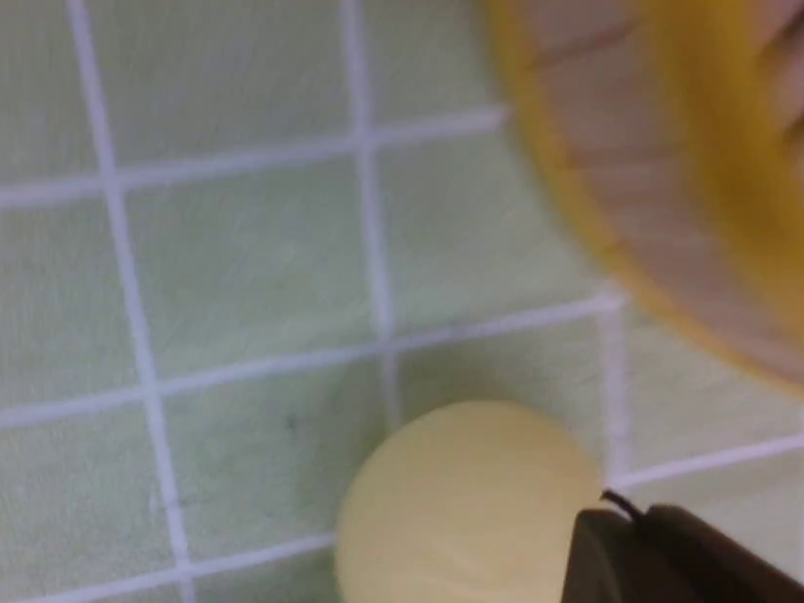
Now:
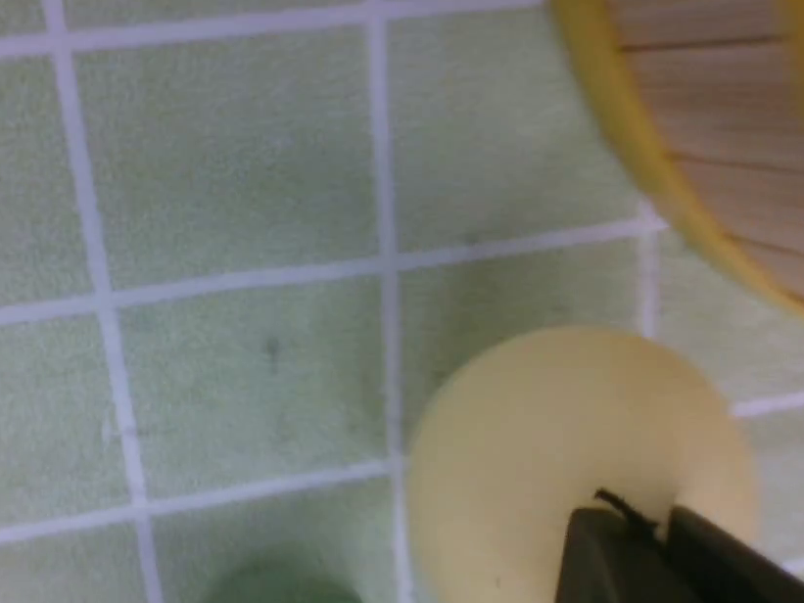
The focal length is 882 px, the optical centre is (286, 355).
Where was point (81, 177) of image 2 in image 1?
[129, 289]
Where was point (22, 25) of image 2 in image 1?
[80, 168]
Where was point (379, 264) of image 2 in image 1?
[380, 347]
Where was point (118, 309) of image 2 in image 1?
[162, 397]
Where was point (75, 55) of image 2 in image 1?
[123, 190]
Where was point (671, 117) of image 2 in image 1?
[609, 216]
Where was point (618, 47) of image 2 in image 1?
[561, 162]
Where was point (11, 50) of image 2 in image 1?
[72, 193]
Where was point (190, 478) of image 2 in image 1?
[227, 540]
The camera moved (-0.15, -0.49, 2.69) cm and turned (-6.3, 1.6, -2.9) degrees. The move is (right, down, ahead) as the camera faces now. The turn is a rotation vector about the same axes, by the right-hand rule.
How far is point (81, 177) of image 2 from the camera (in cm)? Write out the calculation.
In image 1: (129, 289)
Lens distortion: small
With the camera's turn undone = (129, 289) rotated by (6.3, -1.6, 2.9) degrees = (107, 181)
Disparity in x = 107 - 81 = 26 px
Pixels from centre = 107 - 286 = -179 px
Depth = (focal length × move right - pixels from centre × move ahead) / disparity = (882 × (-0.15) - (-179) × 2.69) / 26 = (-132.3 - (-481.51)) / 26 = 349.21 / 26 = 13.4 cm
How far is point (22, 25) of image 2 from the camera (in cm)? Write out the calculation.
In image 1: (80, 168)
Lens distortion: small
With the camera's turn undone = (80, 168) rotated by (6.3, -1.6, 2.9) degrees = (60, 51)
Disparity in x = 60 - 22 = 38 px
Pixels from centre = 60 - 286 = -226 px
Depth = (focal length × move right - pixels from centre × move ahead) / disparity = (882 × (-0.15) - (-226) × 2.69) / 38 = (-132.3 - (-607.94)) / 38 = 475.64 / 38 = 12.5 cm
